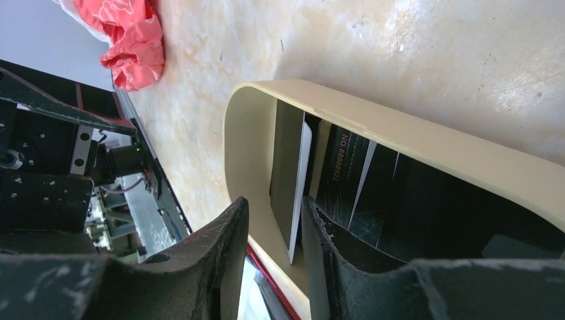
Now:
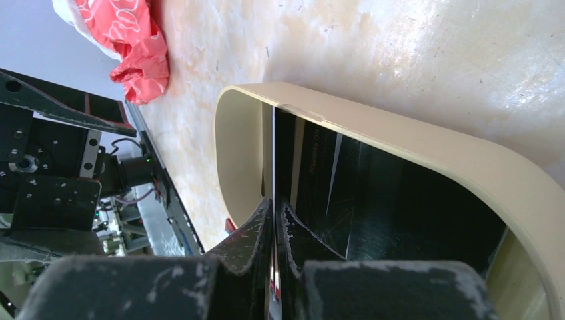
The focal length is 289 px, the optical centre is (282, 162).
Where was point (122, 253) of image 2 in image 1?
[105, 240]
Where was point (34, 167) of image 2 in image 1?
[19, 163]
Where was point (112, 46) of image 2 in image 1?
[101, 27]
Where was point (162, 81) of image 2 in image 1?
[157, 68]
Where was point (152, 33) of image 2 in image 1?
[147, 15]
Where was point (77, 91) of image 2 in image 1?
[67, 81]
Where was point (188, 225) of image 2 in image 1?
[181, 217]
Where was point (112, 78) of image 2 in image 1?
[103, 63]
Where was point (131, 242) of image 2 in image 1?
[115, 229]
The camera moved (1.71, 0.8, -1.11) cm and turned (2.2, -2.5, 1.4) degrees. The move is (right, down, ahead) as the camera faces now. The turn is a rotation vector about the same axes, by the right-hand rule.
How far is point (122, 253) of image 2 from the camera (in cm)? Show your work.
Match in image 1: (105, 240)
Lens distortion: small
With the camera's turn undone = (105, 240) rotated by (-2.2, 2.5, -1.4) degrees = (122, 254)
Parallax in y = 254 - 253 = 1 px, too small to triangulate
Depth ≈ 318.7 cm
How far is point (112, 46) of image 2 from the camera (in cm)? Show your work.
Match in image 1: (101, 27)
Lens distortion: small
With the camera's turn undone = (101, 27) rotated by (-2.2, 2.5, -1.4) degrees = (118, 48)
Parallax in x = 118 - 112 = 6 px, too small to triangulate
Depth ≈ 46.4 cm
